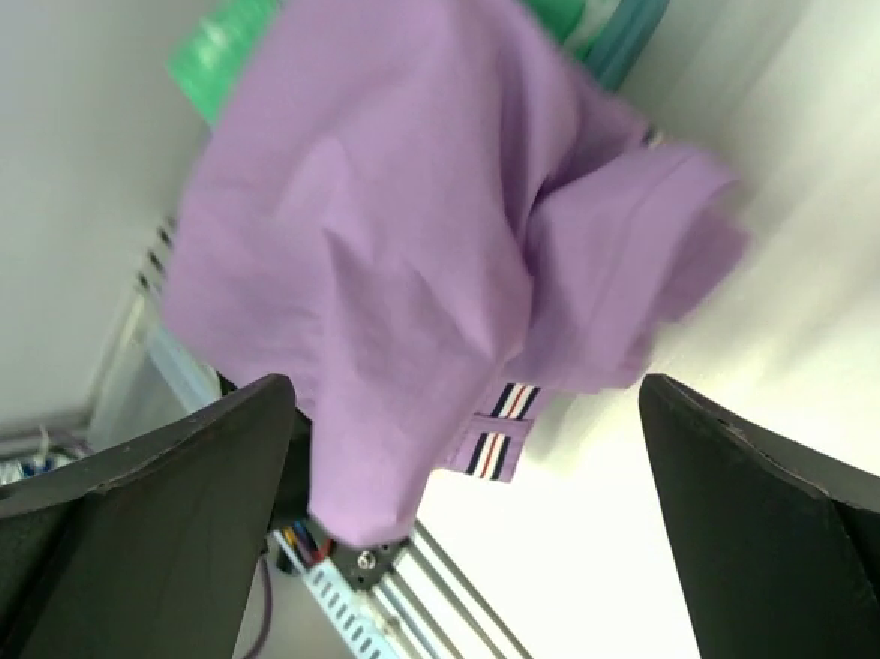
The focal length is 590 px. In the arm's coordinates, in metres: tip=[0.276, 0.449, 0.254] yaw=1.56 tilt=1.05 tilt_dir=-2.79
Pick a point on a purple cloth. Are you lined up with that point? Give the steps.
Purple cloth: pixel (428, 223)
Where the gripper would land if it went straight down: (615, 369)
Offset right in the picture ≈ -0.056 m
Offset up in the picture ≈ 0.057 m
Picture right, in the arm's axes = (cos(yaw), sin(yaw)) = (cos(1.56), sin(1.56)) = (0.011, 1.000)
Picture up, in the arm's axes = (-sin(yaw), cos(yaw)) = (-1.000, 0.011)
Move = offset right * picture right + offset up * picture up = -0.056 * (0.011, 1.000) + 0.057 * (-1.000, 0.011) = (-0.058, -0.055) m
New position = tip + move = (0.276, 0.449) + (-0.058, -0.055) = (0.218, 0.394) m
Distance to move = sqrt((-0.058)^2 + (-0.055)^2) = 0.080 m
Lined up (within 0.02 m)? 0.080 >= 0.02, so no
